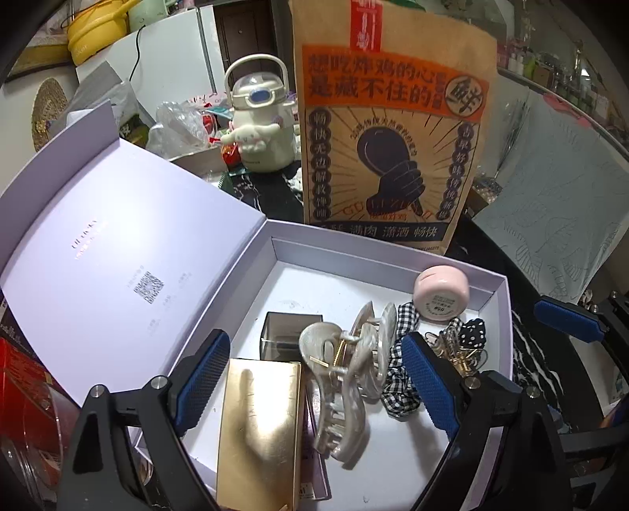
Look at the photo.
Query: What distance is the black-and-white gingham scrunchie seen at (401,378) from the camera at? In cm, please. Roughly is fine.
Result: about 15 cm
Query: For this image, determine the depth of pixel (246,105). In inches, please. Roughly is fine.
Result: about 11 in
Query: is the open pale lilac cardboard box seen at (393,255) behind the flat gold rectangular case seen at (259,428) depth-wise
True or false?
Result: true
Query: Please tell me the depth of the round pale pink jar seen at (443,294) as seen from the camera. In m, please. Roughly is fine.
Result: about 0.17 m
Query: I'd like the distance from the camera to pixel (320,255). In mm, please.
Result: about 222 mm
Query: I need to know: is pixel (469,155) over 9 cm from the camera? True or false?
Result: true
